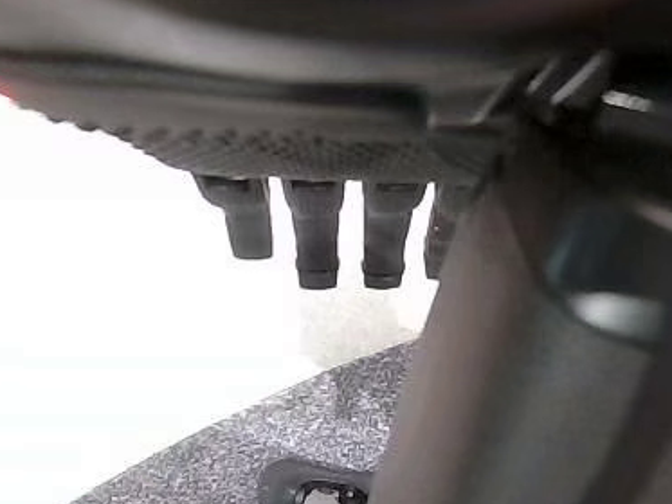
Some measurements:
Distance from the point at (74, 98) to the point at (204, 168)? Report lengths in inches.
1 in

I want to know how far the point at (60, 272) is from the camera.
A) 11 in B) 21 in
B

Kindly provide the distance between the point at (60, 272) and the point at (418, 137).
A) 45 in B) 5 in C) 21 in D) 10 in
C

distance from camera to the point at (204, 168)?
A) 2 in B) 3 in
B

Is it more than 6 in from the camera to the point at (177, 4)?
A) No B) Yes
A

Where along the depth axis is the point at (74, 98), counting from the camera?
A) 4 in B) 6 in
A

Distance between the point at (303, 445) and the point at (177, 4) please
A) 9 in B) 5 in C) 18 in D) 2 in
C

